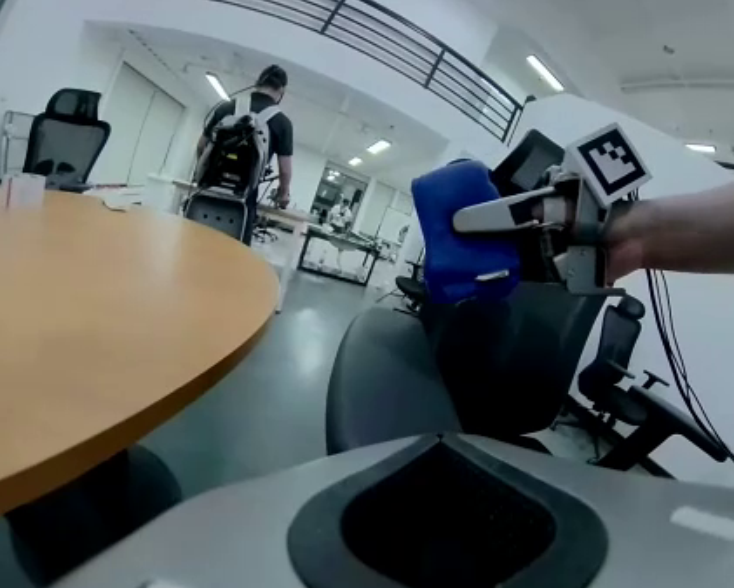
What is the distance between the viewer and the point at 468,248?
0.240 meters

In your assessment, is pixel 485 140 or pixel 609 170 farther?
pixel 485 140

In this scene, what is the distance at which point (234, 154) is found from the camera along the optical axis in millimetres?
1276

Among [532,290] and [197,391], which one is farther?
[532,290]

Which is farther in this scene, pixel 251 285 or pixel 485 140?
pixel 485 140

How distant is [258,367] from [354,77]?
339.2cm

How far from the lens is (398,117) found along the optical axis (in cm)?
327.4

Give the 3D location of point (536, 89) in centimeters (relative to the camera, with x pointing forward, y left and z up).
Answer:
(443.7, -358.4, 491.1)

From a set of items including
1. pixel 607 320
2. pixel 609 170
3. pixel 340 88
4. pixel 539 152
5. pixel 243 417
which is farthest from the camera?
pixel 340 88

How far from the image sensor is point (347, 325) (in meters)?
2.345

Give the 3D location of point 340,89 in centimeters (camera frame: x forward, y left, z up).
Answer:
(302.9, 46.2, 261.5)

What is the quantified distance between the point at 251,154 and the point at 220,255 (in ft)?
3.317

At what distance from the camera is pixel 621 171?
14.8 cm

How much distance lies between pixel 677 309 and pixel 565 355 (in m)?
1.903

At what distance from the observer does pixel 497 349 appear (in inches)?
20.31

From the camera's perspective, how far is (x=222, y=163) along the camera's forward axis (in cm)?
129.8

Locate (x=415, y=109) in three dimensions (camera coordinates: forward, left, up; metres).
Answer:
(3.102, -0.529, 2.474)

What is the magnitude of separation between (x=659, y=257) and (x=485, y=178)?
0.190 m

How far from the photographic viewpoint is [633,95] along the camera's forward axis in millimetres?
3014

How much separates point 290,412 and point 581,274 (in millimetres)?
1269

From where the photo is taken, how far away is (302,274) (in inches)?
135.08

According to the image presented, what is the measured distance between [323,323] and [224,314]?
75.87 inches

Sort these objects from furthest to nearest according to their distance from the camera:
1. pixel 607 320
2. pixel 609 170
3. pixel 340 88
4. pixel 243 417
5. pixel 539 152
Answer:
pixel 340 88 → pixel 607 320 → pixel 243 417 → pixel 539 152 → pixel 609 170
